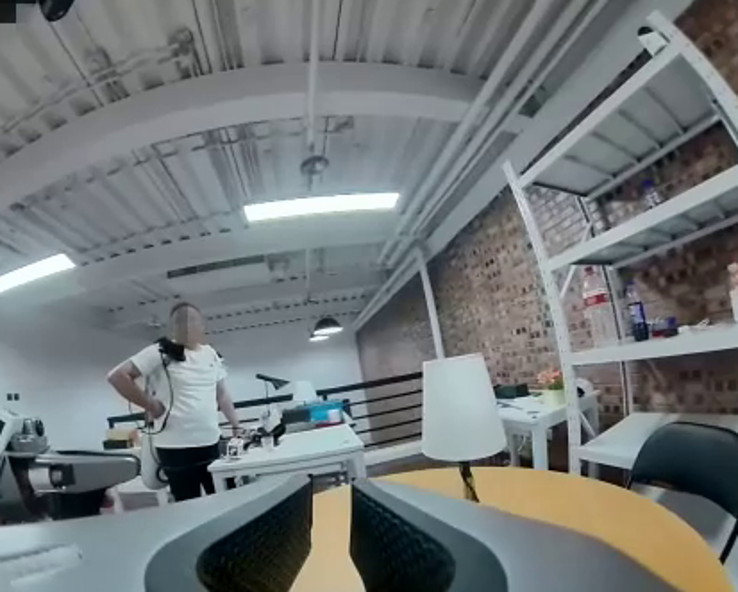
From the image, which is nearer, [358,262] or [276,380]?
[276,380]

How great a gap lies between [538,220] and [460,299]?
127.8cm

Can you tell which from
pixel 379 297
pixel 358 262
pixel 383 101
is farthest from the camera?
pixel 379 297

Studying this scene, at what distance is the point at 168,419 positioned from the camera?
106.4 cm

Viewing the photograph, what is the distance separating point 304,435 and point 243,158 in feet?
7.401

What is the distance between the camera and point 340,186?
2.799 m

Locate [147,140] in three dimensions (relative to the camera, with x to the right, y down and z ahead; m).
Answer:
(-1.267, -0.994, 1.227)

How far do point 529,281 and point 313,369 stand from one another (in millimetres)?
4483

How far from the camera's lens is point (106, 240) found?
7.448 feet

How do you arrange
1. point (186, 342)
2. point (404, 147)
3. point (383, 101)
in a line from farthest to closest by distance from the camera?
point (404, 147)
point (383, 101)
point (186, 342)

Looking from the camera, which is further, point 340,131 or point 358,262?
point 358,262

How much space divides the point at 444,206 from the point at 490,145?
93.5cm

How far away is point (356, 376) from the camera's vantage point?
18.554 ft

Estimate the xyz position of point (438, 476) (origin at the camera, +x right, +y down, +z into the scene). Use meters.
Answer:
(0.240, 0.568, 0.744)

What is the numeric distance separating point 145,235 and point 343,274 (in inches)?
128.38

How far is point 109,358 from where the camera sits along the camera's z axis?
11.706ft

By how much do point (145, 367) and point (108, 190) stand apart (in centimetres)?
191.1

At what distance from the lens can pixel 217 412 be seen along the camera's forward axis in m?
1.313

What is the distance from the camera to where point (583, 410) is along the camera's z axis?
48.24 inches

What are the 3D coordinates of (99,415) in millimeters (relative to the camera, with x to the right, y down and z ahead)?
(-4573, 1873, 2965)

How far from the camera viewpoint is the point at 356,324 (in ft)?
19.672

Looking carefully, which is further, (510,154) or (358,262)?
(358,262)

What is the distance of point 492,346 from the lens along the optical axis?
2.505 m
